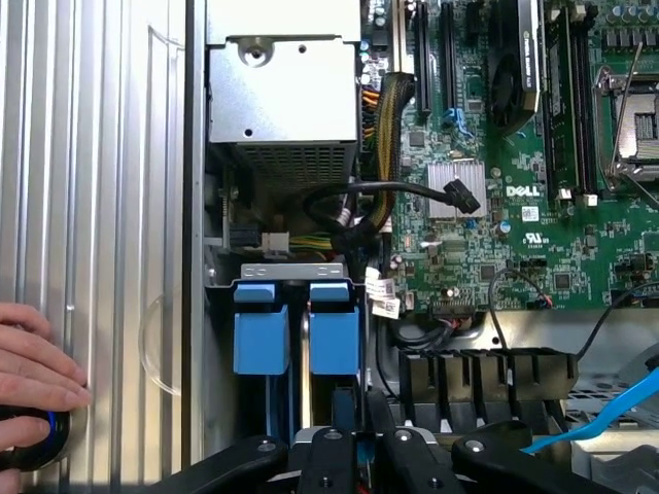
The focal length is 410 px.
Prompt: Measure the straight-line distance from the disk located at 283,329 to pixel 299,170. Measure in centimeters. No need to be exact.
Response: The distance is about 8 cm.

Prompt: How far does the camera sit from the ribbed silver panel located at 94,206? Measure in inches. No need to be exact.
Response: The ribbed silver panel located at 94,206 sits about 13 in away.

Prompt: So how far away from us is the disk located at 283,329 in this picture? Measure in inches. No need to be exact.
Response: 7 in from the camera.

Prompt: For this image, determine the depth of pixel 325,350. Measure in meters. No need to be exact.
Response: That's 0.17 m.

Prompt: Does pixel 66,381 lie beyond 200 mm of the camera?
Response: yes

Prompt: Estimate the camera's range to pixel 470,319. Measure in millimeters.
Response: Depth: 314 mm.

